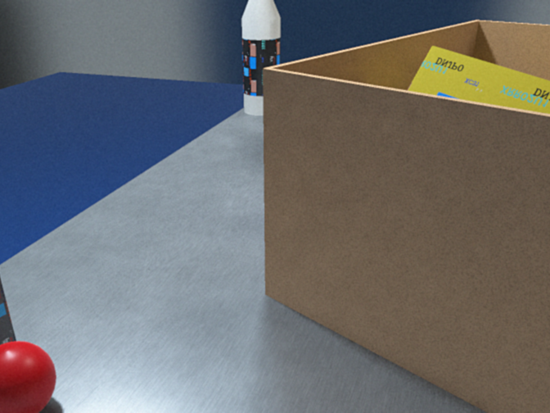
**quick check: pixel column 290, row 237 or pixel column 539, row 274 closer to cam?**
Pixel column 539, row 274

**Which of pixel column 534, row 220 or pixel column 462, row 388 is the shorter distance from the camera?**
Pixel column 534, row 220

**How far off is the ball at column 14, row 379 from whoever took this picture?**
36.2 cm

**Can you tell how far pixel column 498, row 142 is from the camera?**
33.5 cm

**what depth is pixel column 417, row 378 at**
43.5 cm

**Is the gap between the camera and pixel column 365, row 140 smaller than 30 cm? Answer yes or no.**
No

